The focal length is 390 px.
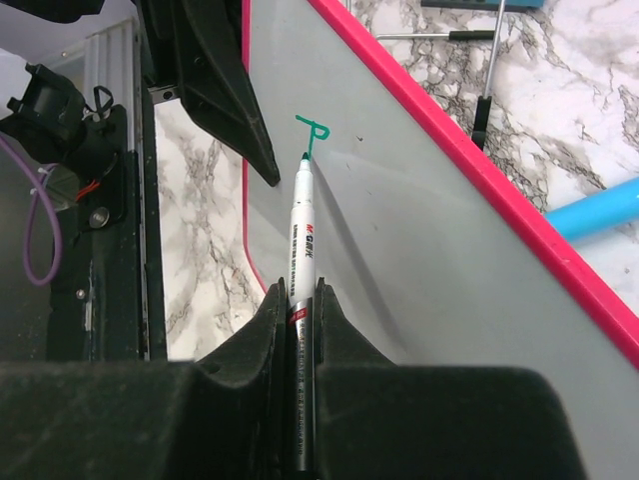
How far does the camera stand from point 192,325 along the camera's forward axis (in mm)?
431

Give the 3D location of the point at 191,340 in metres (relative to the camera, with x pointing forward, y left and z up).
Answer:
(0.425, 0.142, -0.107)

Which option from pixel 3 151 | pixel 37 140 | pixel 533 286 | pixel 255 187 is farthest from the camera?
pixel 3 151

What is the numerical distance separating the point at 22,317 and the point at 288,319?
0.541m

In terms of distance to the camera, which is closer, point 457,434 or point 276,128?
point 457,434

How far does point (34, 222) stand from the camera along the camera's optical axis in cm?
54.5

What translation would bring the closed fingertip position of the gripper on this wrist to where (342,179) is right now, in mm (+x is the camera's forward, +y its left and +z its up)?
(22, -15, 47)

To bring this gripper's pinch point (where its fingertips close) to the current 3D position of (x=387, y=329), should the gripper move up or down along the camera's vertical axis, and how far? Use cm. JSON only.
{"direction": "down", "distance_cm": 2.2}

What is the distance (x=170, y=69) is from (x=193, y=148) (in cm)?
29.6

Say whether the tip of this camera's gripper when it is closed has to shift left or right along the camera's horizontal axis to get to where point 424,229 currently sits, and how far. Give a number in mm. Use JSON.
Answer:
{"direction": "right", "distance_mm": 42}

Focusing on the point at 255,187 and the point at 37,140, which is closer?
the point at 255,187

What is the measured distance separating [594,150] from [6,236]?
0.742m

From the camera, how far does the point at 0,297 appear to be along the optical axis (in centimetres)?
51.2

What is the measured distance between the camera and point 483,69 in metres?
0.450

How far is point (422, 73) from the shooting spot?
0.470 metres

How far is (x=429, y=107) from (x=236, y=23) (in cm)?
14.1

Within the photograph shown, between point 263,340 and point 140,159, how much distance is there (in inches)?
21.09

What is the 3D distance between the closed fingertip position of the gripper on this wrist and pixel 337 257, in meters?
0.059

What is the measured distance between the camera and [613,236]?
35.3 centimetres

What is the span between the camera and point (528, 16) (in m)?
0.461

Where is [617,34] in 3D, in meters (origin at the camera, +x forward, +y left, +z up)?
(0.424, -0.322, 0.226)

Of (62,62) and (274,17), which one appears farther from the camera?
(62,62)

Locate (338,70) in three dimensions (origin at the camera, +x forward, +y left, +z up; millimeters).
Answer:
(142, -6, 62)

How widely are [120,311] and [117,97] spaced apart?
347 millimetres

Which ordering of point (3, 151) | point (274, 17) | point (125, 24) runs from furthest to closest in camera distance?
point (125, 24), point (3, 151), point (274, 17)

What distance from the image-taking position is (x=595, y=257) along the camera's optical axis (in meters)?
0.351

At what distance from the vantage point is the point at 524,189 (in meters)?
0.390
